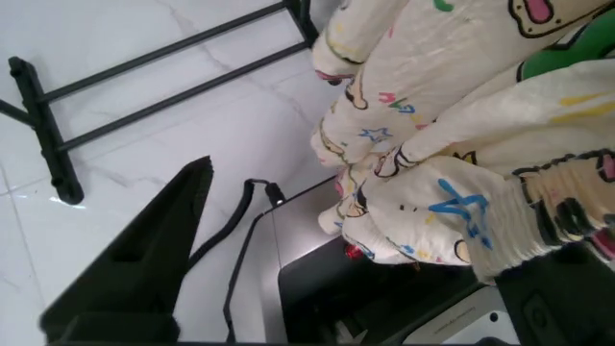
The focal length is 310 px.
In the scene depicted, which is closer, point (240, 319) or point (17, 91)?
point (240, 319)

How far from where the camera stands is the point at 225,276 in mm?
707

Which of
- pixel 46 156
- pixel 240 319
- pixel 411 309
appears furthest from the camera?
pixel 46 156

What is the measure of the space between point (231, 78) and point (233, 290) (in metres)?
0.561

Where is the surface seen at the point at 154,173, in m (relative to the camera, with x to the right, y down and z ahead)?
(-0.371, -0.002, 0.756)

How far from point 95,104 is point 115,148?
13.5 cm

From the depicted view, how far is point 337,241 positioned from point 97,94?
0.725 meters

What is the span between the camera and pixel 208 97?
814 mm

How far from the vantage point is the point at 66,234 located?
709 mm

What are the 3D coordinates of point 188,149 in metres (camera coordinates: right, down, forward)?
(-0.294, -0.062, 0.777)

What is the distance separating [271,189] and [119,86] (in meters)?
0.552

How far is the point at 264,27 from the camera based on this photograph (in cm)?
87.5

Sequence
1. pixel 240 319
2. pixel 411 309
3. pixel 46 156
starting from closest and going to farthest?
pixel 411 309
pixel 240 319
pixel 46 156

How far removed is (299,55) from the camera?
86.1 cm

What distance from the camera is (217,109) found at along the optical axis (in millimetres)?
808

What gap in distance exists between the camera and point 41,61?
2.642 ft

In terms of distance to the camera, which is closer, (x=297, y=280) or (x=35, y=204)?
(x=297, y=280)

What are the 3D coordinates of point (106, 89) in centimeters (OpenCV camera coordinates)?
(-51.7, -21.8, 79.7)

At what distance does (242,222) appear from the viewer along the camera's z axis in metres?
0.727

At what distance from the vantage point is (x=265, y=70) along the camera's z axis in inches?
33.24

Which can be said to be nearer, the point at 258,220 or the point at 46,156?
the point at 258,220

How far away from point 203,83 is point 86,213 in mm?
423

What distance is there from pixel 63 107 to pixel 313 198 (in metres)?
0.707
